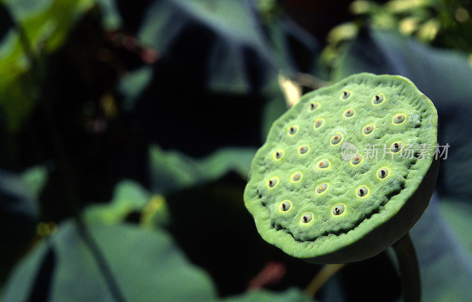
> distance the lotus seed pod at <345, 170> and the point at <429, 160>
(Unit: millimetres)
38 millimeters
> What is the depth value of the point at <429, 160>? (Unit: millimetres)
270 millimeters
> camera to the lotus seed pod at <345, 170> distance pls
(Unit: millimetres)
282 millimeters
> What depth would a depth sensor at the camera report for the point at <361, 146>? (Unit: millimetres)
283 millimeters
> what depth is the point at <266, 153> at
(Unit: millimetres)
303 millimeters
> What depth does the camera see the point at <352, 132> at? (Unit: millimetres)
286 millimeters
